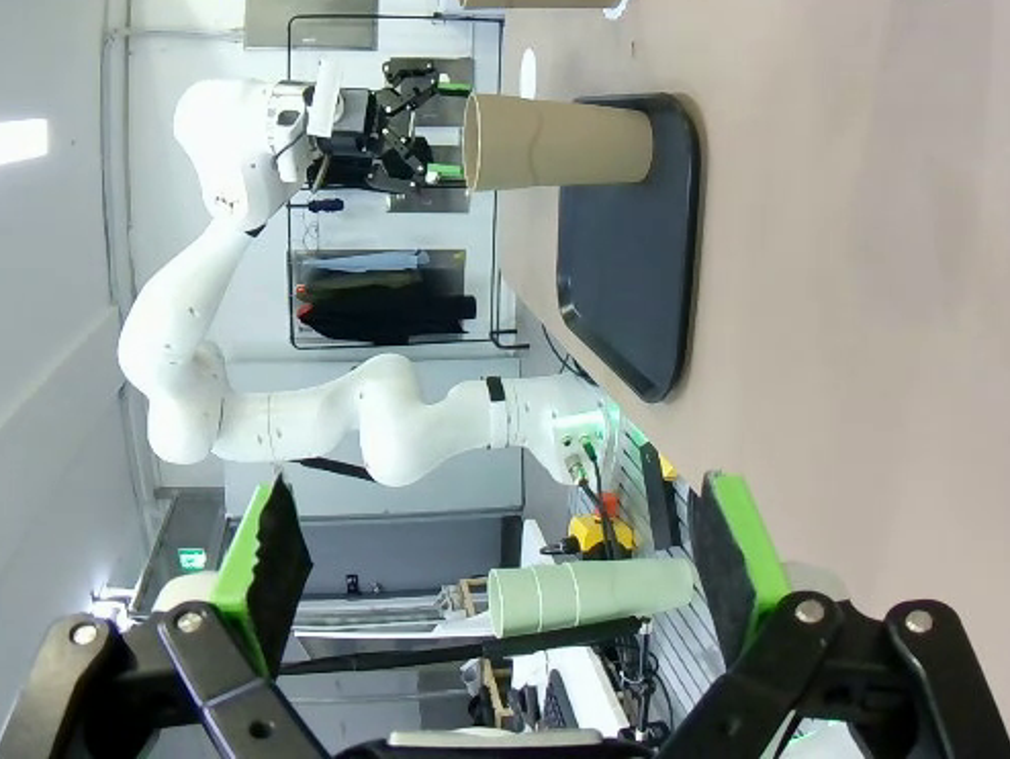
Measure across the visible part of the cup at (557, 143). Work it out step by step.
Physical size ≈ 7.0 cm
Edges: (557, 103), (557, 185)
Size in pixels = 185 − 103 = 82 px
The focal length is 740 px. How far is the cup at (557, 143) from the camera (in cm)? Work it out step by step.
Distance = focal length × physical size ÷ size in pixels = 740 × 7.0 ÷ 82 = 63.2 cm
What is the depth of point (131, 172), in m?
4.018
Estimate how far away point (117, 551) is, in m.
3.772
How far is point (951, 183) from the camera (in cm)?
29.4
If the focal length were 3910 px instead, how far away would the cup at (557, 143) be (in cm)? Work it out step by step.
Distance = focal length × physical size ÷ size in pixels = 3910 × 7.0 ÷ 82 = 333.8 cm
